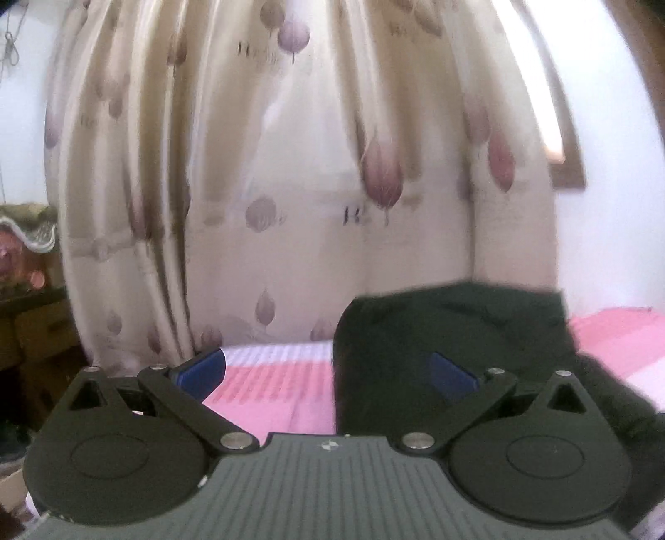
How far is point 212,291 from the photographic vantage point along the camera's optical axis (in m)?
0.712

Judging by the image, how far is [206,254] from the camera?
0.681m

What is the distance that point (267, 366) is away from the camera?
62.4 centimetres

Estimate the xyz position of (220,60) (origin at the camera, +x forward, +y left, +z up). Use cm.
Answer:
(59.6, 27.2, 55.0)

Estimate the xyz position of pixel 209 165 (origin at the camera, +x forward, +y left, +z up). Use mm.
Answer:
(642, 274, 264)

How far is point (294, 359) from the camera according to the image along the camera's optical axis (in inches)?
25.41

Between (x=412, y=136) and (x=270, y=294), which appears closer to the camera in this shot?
(x=412, y=136)

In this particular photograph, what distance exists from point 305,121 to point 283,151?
0.089 meters

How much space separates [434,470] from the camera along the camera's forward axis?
5.1cm

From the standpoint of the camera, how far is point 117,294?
784 millimetres

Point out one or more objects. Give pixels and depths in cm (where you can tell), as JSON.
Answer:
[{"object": "dark green garment", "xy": [449, 332]}, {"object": "white wall", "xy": [615, 208]}, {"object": "cream curtain", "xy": [291, 166], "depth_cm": 67.5}]

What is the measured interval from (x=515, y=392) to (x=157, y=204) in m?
0.778

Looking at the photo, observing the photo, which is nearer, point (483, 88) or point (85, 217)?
point (483, 88)

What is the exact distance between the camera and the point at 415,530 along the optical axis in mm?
36

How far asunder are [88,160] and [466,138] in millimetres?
1078

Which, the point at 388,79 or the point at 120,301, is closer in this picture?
the point at 388,79

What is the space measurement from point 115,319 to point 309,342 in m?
0.613

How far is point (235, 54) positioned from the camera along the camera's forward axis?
60.3 cm
